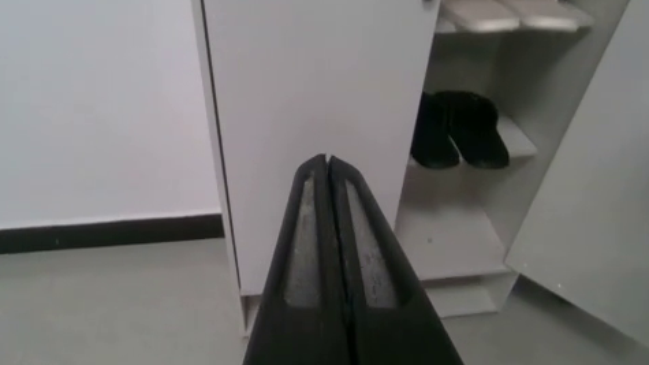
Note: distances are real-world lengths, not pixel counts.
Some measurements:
Q: distance between pixel column 476, row 186 and pixel column 260, row 249? Tell me briefly.
Close to 47.4 cm.
Q: distance between pixel column 202, row 293 and pixel column 79, row 110? Tell me briefly.
Close to 39.4 cm.
Q: distance between pixel column 620, row 264 and pixel column 40, row 32? Tell me briefly.
Close to 88.1 cm.
Looking at this photo, what's the depth of pixel column 620, row 264? Tell me briefly.
Depth: 62.9 cm.
Looking at this photo, is pixel column 260, row 249 or pixel column 202, row 293 farther from where the picture was taken? Tell me briefly.
Probably pixel column 202, row 293.
Would you say pixel column 476, row 186 or pixel column 40, row 32 is farther from the camera? Answer in a sentence.
It would be pixel column 476, row 186.
What is the distance between the camera and pixel column 88, row 305? Tell me briefly.
Around 80.2 cm.
